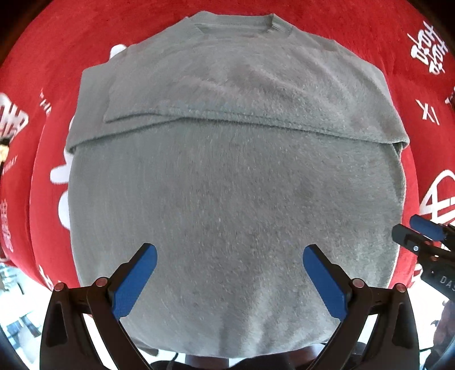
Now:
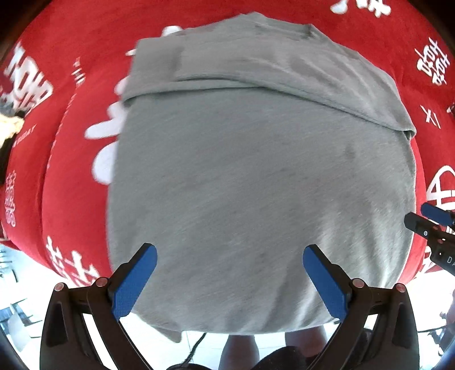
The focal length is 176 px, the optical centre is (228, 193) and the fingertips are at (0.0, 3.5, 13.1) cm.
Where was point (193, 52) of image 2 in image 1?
[122, 83]
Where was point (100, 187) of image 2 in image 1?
[65, 231]
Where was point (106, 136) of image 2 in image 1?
[63, 182]
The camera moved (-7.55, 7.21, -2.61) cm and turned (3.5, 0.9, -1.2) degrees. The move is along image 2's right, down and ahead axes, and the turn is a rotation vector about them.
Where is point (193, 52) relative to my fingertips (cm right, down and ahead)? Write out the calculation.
Same point in image 1: (122, 83)
Lens distortion: too large to triangulate
Depth by eye ≈ 19.7 cm
Right of the camera ≈ -5.3 cm
Down from the camera ≈ -21.1 cm
From the fingertips = (right, down, depth) − fingertips = (-5.3, -21.1, 19.7) − (0.0, 3.5, 13.1) = (-5.3, -24.6, 6.6) cm
Between the fingers? no
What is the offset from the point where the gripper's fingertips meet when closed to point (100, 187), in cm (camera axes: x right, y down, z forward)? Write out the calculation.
Same point in image 1: (65, 231)
Lens distortion: too large to triangulate
Depth by eye ≈ 19.2 cm
Right of the camera ≈ -17.3 cm
Down from the camera ≈ -0.8 cm
From the fingertips = (right, down, depth) − fingertips = (-17.3, -0.8, 19.2) − (0.0, 3.5, 13.1) = (-17.3, -4.3, 6.1) cm
Between the fingers? no
